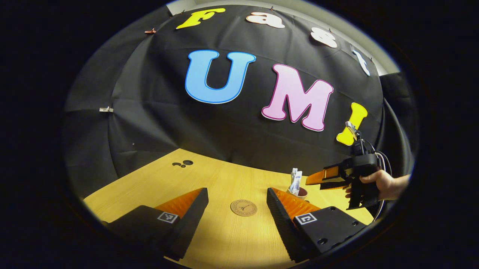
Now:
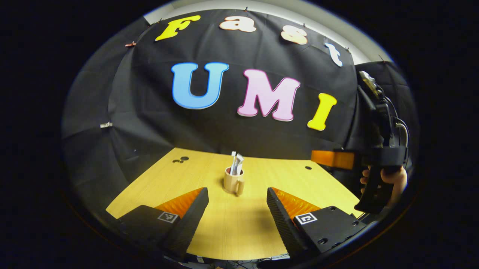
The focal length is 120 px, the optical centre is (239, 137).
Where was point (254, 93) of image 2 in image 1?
[283, 93]
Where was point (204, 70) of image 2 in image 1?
[227, 58]
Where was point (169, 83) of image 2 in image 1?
[183, 71]
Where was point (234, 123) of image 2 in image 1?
[256, 126]
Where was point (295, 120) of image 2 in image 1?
[326, 130]
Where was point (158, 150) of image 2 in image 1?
[159, 148]
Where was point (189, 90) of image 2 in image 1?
[206, 80]
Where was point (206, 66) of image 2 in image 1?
[229, 55]
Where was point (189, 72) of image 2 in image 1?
[208, 60]
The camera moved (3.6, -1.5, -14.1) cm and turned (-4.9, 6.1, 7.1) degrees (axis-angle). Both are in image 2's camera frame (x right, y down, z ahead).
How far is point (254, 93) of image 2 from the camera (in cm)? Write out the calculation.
Match in image 1: (283, 93)
Lens distortion: too large to triangulate
Estimated depth: about 62.2 cm
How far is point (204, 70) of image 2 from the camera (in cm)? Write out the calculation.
Match in image 1: (227, 58)
Lens distortion: too large to triangulate
Estimated depth: about 54.2 cm
